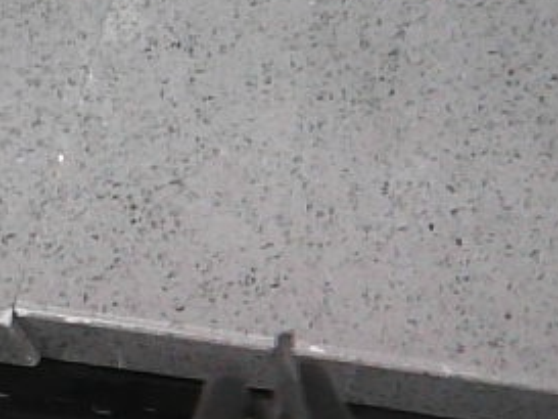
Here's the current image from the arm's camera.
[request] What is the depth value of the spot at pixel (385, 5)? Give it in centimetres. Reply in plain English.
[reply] From the viewpoint of this photo, the spot at pixel (385, 5) is 37.5 centimetres away.
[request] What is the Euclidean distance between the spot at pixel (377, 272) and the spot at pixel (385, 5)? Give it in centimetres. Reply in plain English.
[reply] Measured point to point, the spot at pixel (377, 272) and the spot at pixel (385, 5) are 11.1 centimetres apart.
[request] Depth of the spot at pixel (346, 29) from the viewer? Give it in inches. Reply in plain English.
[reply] In camera coordinates, the spot at pixel (346, 29) has a depth of 14.6 inches.
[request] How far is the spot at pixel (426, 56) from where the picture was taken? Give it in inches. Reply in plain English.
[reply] From where the picture was taken, the spot at pixel (426, 56) is about 14.3 inches away.
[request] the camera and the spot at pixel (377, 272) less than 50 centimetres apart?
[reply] Yes.
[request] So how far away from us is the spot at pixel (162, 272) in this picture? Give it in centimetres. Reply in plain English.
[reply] Measured from the camera, the spot at pixel (162, 272) is 32.2 centimetres away.
